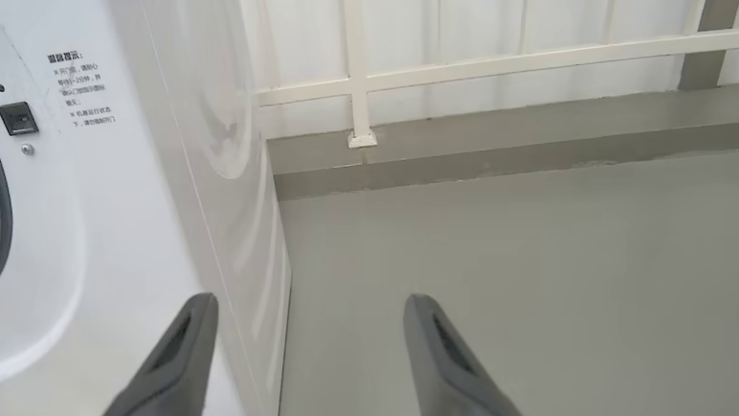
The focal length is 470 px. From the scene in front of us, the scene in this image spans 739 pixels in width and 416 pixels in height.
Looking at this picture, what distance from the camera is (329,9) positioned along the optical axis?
1.253 meters

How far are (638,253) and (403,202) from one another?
1.636 feet

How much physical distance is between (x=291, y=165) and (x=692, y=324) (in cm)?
92.2

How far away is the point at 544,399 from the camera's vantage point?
0.653m

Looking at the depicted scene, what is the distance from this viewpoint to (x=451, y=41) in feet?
4.260

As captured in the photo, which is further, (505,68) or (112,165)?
(505,68)

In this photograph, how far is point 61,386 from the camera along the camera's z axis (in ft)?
1.360

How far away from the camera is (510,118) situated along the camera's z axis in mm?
1436

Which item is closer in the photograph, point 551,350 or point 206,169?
point 206,169

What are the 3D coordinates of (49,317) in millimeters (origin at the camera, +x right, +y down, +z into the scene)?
(-299, 100, 391)

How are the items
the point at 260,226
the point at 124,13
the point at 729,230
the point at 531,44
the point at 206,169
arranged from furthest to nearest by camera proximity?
the point at 531,44
the point at 729,230
the point at 260,226
the point at 206,169
the point at 124,13

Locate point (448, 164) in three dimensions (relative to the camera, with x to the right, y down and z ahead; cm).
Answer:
(19.5, -10.5, 126.4)

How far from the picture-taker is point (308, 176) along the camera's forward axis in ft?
4.123

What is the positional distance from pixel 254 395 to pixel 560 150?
102.4 centimetres

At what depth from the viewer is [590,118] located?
4.471 feet

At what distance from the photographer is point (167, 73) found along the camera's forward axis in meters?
0.357

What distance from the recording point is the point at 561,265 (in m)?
0.923

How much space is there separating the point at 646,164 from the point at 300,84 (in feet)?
2.899

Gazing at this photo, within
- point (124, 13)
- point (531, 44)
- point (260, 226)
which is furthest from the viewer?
point (531, 44)

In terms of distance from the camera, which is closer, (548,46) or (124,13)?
(124,13)

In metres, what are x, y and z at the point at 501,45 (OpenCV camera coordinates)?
(0.324, -0.403, 1.307)

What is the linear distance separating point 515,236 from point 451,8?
599 millimetres

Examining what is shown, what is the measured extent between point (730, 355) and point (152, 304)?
77.6cm
